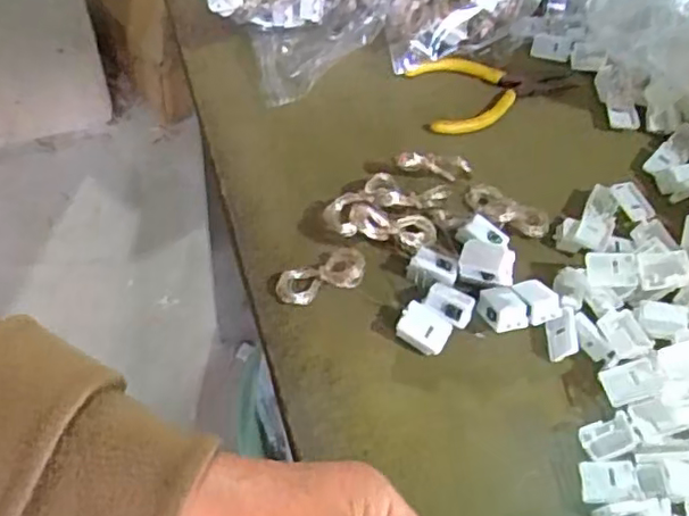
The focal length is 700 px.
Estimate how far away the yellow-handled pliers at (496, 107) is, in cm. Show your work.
Edges: (430, 122), (572, 87)
Actual size across the view: about 10.1 cm
Size in the image = sqrt((572 - 430)^2 + (122 - 87)^2) = 146 px
Depth = focal length * actual size / size in the image = 700 * 10.1 / 146 = 48.4 cm
